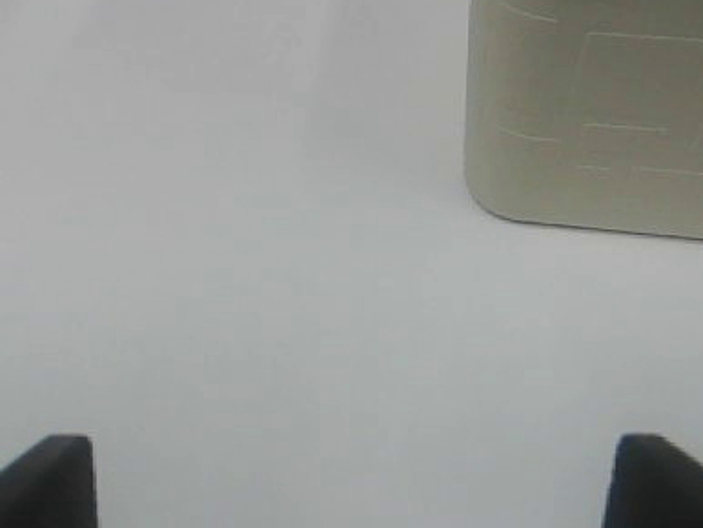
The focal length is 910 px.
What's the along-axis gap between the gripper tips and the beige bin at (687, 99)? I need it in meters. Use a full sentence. Depth-wise, along the approach, the beige bin at (687, 99) lies in front of the fingers by 0.294 m.
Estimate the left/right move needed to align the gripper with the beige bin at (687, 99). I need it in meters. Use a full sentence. The side-to-side move that centers the gripper on the beige bin at (687, 99) is 0.153 m to the right.
